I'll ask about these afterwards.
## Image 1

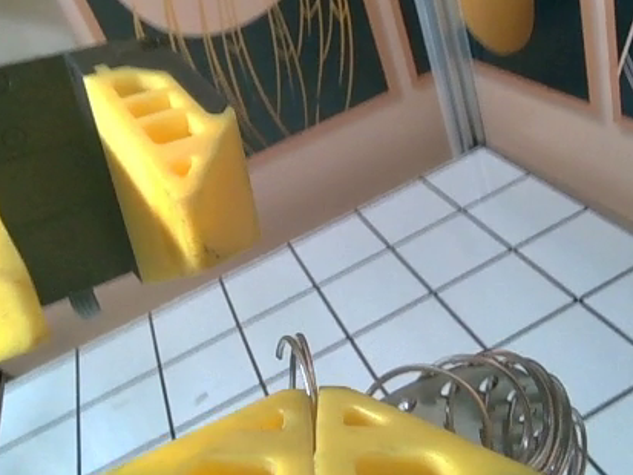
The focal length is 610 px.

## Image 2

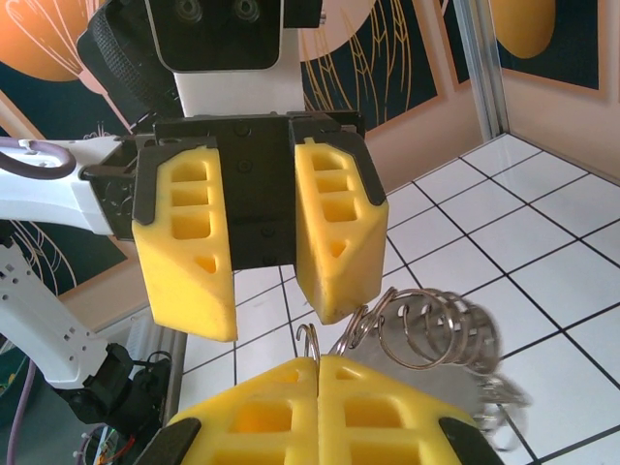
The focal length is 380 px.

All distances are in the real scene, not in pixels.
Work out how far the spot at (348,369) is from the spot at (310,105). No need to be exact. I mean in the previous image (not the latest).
0.36 m
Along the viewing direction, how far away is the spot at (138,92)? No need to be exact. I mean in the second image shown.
0.21 m
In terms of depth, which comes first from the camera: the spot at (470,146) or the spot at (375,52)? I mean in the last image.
the spot at (375,52)
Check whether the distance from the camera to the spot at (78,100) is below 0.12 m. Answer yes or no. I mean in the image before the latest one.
no
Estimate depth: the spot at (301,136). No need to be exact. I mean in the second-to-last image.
0.80 m
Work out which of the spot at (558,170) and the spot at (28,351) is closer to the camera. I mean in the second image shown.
the spot at (28,351)
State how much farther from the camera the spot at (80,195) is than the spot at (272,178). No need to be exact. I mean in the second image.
0.09 m
